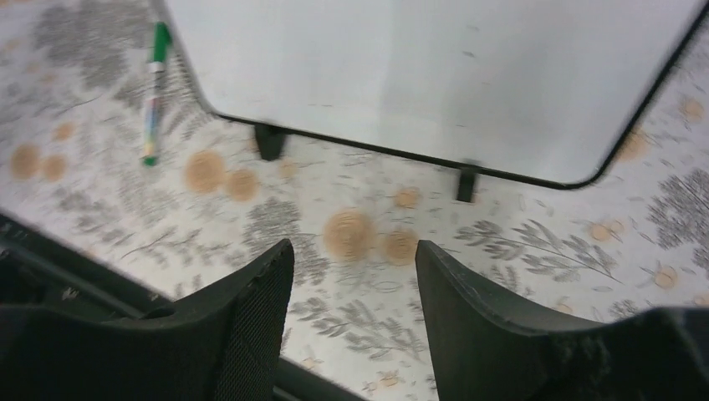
Q1. Along the optical axis, what's the offset from the whiteboard located at (435, 75) to the marker located at (155, 92)? Round it.
A1. 6 in

Q2. How far away does point (188, 192) sit from the point where this was shot? Round it.
A2. 13 in

Q3. closest to cam between point (543, 129) and point (77, 170)?
A3. point (543, 129)

Q4. How far back from the lens is point (442, 129)? Round it.
A4. 9 in

Q5. Compute the depth of point (1, 232) in camera coordinates. Round it.
A5. 15 in

Q6. Kindly provide the distance between the whiteboard located at (435, 75) and point (1, 232). Round it.
A6. 18 in

Q7. ok so point (446, 50) and point (684, 159), which one is further away from the camera in this shot
A7. point (684, 159)

